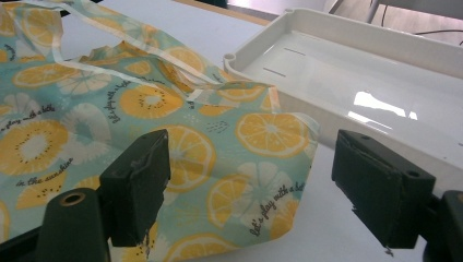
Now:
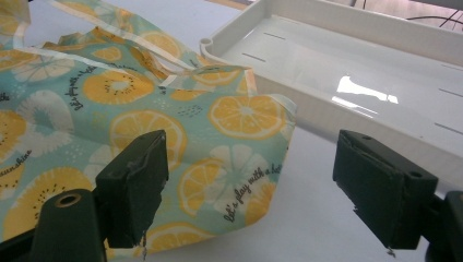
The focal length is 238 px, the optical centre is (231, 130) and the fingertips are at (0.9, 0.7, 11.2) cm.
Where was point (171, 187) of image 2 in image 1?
[200, 199]
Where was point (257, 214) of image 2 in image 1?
[281, 229]
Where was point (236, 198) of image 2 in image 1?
[261, 213]
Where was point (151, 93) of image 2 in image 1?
[181, 108]
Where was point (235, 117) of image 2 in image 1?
[261, 134]
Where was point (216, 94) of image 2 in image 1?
[241, 110]
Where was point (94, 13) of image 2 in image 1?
[122, 28]
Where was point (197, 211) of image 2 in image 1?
[224, 223]
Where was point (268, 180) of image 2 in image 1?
[292, 197]
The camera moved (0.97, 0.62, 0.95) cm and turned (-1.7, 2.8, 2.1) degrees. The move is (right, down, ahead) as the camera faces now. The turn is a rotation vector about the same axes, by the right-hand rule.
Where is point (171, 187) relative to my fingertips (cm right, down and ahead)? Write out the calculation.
In image 1: (200, 199)
Lens distortion: small
With the camera's turn undone = (200, 199) rotated by (1.7, -2.8, -2.1) degrees = (191, 193)
Shift in x = 191 - 171 = 20 px
Pixels from centre = 191 - 231 = -40 px
Depth = (focal length * move right - pixels from centre * move ahead) / shift = (238 * 0.97 - (-40) * 0.95) / 20 = (230.86 - (-38)) / 20 = 268.86 / 20 = 13.4 cm
Right of the camera = (x - centre x) * depth / focal length = (171 - 231) * 13.4 / 238 = -3.4 cm
Down from the camera = (y - centre y) * depth / focal length = (187 - 130) * 13.4 / 238 = 3.2 cm
From the fingertips = (right, down, depth) - fingertips = (-3.4, 3.2, 13.4) - (0.9, 0.7, 11.2) = (-4.3, 2.5, 2.2) cm
Between the fingers? no
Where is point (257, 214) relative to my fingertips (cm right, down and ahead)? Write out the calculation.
In image 1: (281, 229)
Lens distortion: small
With the camera's turn undone = (281, 229) rotated by (1.7, -2.8, -2.1) degrees = (272, 218)
Shift in x = 272 - 257 = 15 px
Pixels from centre = 272 - 231 = 41 px
Depth = (focal length * move right - pixels from centre * move ahead) / shift = (238 * 0.97 - 41 * 0.95) / 15 = (230.86 - 38.95) / 15 = 191.91 / 15 = 12.8 cm
Right of the camera = (x - centre x) * depth / focal length = (257 - 231) * 12.8 / 238 = 1.4 cm
Down from the camera = (y - centre y) * depth / focal length = (214 - 130) * 12.8 / 238 = 4.5 cm
From the fingertips = (right, down, depth) - fingertips = (1.4, 4.5, 12.8) - (0.9, 0.7, 11.2) = (0.5, 3.8, 1.6) cm
Between the fingers? no
